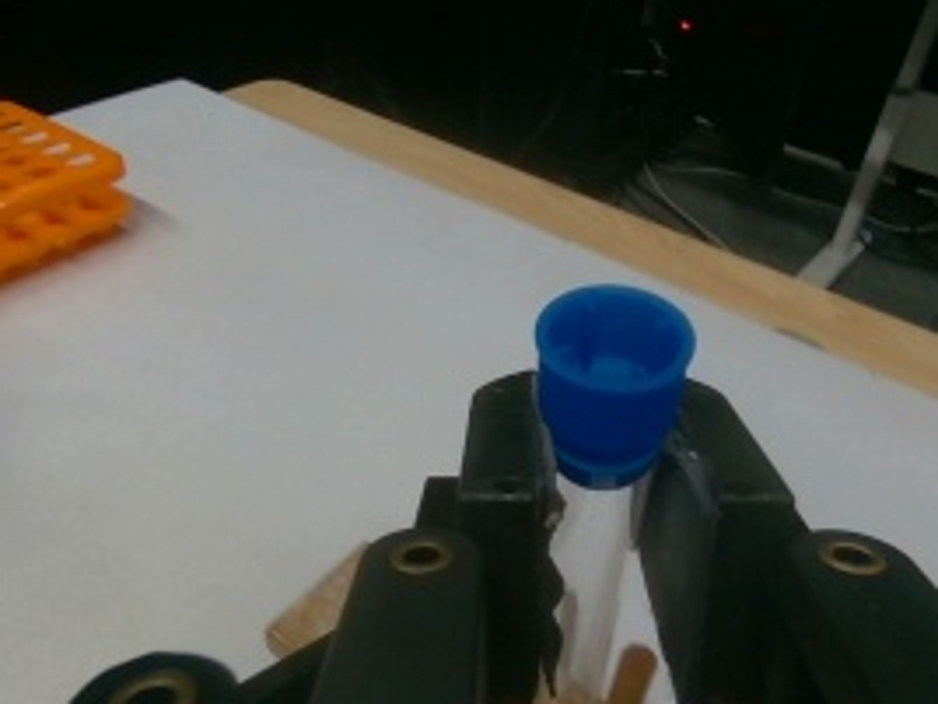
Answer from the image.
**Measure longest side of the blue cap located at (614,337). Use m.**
0.020 m

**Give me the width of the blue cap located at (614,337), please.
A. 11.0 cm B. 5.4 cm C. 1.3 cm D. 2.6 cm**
C. 1.3 cm

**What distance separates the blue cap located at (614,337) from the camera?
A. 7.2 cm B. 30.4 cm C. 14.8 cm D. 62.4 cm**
A. 7.2 cm

